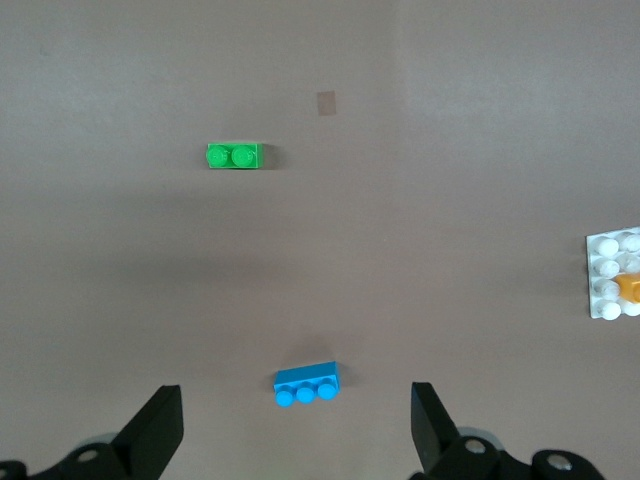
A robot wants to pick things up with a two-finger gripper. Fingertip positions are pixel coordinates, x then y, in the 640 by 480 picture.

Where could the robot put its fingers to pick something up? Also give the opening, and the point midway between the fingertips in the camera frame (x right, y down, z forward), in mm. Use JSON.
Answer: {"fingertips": [[306, 360], [319, 399]], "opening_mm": 70, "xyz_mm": [-15, 206, 586]}

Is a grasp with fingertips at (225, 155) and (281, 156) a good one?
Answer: No

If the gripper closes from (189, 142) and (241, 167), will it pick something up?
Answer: No

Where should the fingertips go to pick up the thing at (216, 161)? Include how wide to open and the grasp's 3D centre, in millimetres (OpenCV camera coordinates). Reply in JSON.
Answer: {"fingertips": [[236, 136], [237, 174]], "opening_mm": 48, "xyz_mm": [-112, -116, 504]}

